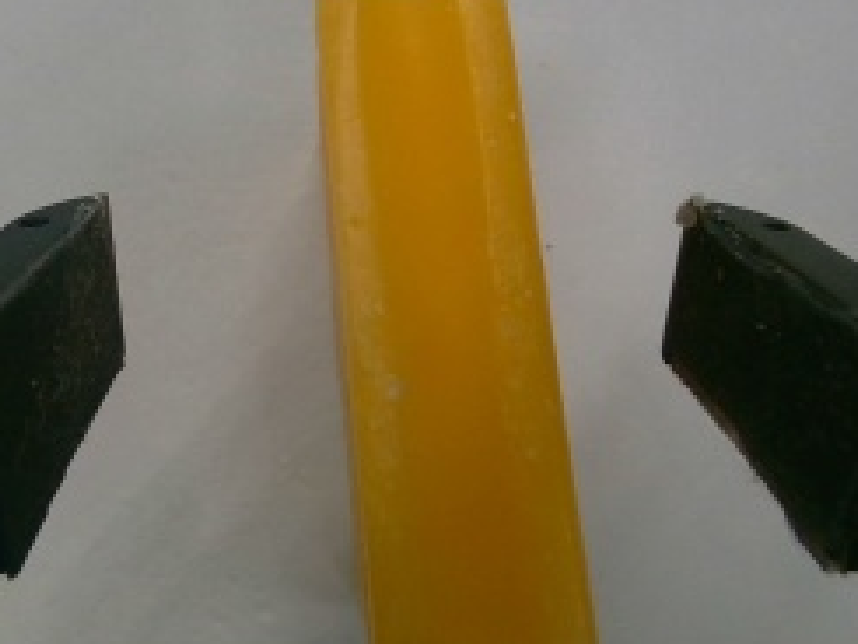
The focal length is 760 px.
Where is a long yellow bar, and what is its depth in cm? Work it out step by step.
Location: (464, 477)
Edge pixels: (341, 343), (546, 316)
Size in the image = sqrt((546 - 341)^2 + (343 - 316)^2) = 207 px
True size ≈ 2.9 cm
Depth = focal length * true size / size in the image = 760 * 2.9 / 207 = 10.6 cm
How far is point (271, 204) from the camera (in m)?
0.178
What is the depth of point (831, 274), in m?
0.082
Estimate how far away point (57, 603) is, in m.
0.161
